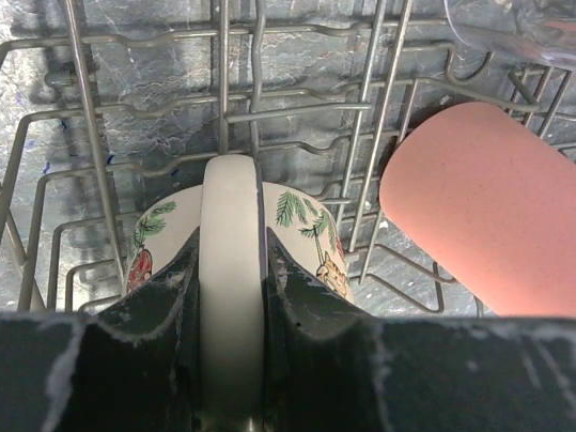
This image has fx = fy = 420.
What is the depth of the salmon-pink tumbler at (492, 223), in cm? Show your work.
Physical size ~ 7.4 cm
Edges: (450, 273), (556, 151)
Size in the image = sqrt((556 - 450)**2 + (273 - 151)**2) = 162 px
Distance from the camera = focal length * physical size / size in the image = 420 * 7.4 / 162 = 19.2 cm
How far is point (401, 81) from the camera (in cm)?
21.1
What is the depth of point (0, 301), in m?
0.224
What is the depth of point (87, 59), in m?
0.165
